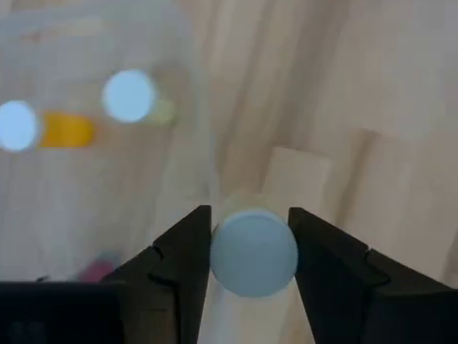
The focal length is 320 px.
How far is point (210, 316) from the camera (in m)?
0.23
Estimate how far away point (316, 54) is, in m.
0.22
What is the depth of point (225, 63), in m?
0.22
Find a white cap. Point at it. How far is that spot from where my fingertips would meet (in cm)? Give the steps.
Where the fingertips would meet: at (256, 225), depth: about 11.0 cm
White cap: at (252, 254), depth: about 9.7 cm
Forward = object depth - fingertip depth = 9.7 - 11.0 = -1.3 cm
Right of the fingertips: about -0.2 cm
Down from the fingertips: about 0.7 cm
Straight-line distance = sqrt(forward^2 + right^2 + down^2) = sqrt((-1.3)^2 + (-0.2)^2 + 0.7^2) = 1.5 cm
